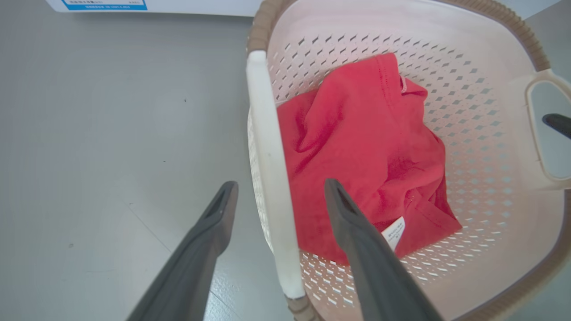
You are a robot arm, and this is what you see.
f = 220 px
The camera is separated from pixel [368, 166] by 17.6 centimetres.
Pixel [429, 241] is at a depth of 22.1 centimetres.
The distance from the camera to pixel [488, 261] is 17.6 centimetres.
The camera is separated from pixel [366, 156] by 17.6 centimetres.
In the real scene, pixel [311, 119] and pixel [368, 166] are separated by 6.1 centimetres, point to point.
